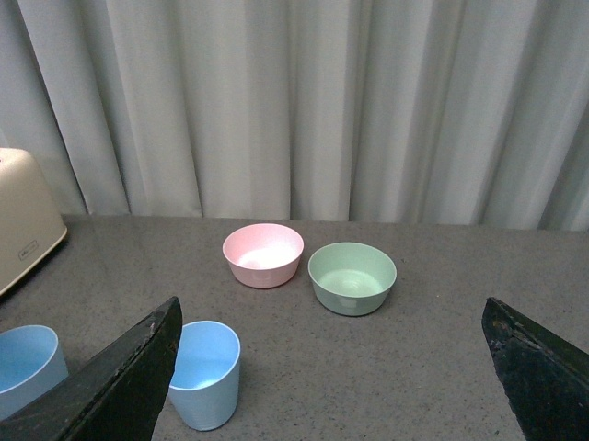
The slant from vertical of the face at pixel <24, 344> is 17°.
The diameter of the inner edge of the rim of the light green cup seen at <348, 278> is 0.114 m.
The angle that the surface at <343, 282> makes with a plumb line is 80°.
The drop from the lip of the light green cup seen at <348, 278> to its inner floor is 0.042 m.
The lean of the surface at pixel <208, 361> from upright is 11°.
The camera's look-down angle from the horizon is 30°.
